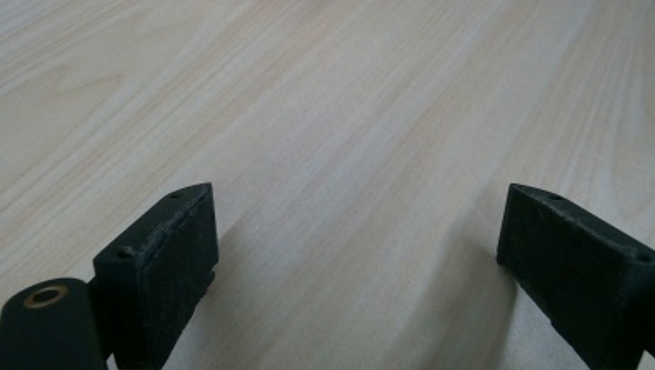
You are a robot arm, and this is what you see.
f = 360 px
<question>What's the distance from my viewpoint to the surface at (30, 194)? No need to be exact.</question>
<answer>113 millimeters</answer>
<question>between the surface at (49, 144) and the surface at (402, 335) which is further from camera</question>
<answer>The surface at (49, 144)</answer>
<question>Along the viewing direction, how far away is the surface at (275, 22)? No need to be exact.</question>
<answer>149 millimeters</answer>
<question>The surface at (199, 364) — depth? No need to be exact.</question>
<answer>92 millimeters</answer>
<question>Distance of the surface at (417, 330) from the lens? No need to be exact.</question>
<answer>96 millimeters</answer>
